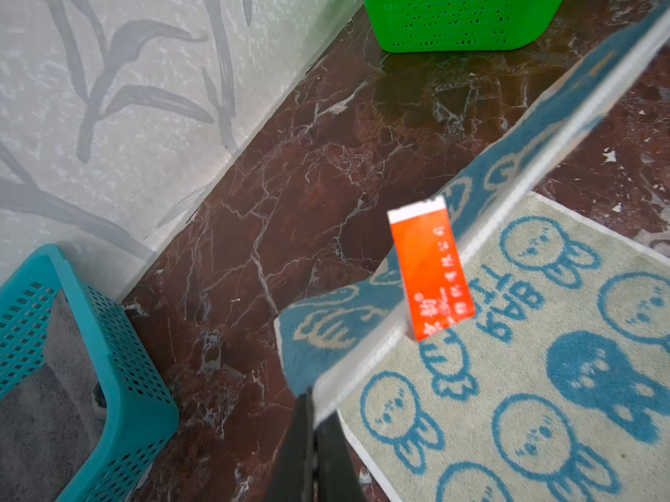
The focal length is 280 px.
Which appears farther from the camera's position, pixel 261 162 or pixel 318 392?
pixel 261 162

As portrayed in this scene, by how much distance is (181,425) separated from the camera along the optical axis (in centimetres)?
28.1

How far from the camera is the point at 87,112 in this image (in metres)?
0.30

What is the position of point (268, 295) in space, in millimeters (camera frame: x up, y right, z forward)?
(-46, -75, 311)

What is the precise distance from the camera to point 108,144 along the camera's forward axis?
327 millimetres

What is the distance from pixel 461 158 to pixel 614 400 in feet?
0.72

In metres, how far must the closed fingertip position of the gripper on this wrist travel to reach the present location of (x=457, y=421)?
0.17

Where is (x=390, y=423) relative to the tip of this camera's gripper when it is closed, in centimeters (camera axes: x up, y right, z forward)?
(-8.0, 5.0, 13.7)

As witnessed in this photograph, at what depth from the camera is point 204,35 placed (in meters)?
0.36

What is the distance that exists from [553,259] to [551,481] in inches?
5.85

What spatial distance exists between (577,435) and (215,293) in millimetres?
341

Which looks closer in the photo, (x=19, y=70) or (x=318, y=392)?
(x=318, y=392)

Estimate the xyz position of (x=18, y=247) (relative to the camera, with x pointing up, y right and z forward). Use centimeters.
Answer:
(0.4, -36.5, 30.0)

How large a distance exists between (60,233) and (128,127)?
5.83 inches

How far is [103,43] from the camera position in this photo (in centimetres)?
28.7

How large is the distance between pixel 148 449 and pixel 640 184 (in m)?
0.47

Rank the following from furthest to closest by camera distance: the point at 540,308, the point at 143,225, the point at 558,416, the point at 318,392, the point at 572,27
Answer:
the point at 143,225
the point at 572,27
the point at 540,308
the point at 558,416
the point at 318,392

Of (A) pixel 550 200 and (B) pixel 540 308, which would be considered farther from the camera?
(A) pixel 550 200

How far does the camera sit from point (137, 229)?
391mm

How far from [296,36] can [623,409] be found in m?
0.56

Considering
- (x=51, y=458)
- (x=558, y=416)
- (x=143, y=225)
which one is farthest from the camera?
(x=143, y=225)

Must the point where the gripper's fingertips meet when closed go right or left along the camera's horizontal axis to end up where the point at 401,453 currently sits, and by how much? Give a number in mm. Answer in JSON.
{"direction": "right", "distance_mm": 57}

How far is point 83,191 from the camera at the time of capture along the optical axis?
1.069 ft

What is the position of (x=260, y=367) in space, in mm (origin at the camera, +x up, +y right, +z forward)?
(-110, -76, 281)

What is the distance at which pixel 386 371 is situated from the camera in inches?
9.72

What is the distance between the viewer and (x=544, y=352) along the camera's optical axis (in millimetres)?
222

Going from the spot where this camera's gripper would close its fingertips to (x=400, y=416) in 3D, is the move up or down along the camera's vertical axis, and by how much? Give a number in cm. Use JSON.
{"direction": "down", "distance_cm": 7.4}
